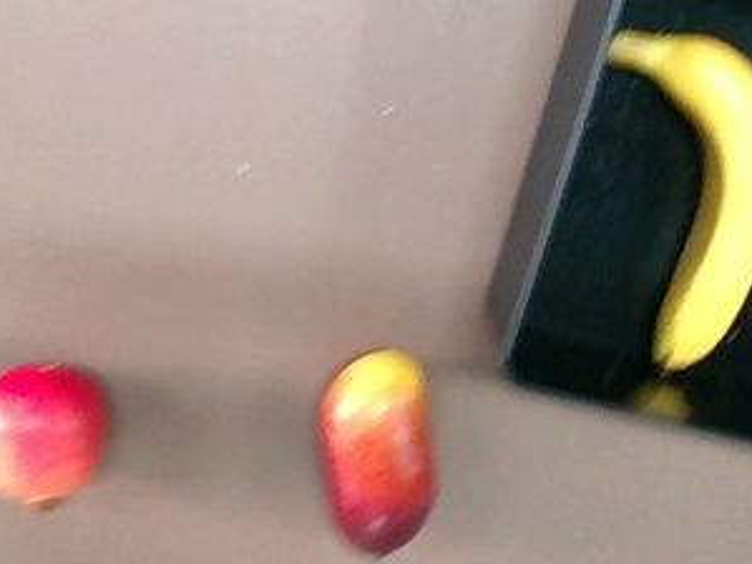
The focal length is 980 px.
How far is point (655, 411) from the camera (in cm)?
50.1
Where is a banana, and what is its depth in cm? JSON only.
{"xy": [710, 79], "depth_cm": 50.7}
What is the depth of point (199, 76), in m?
0.555
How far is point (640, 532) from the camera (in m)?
0.604
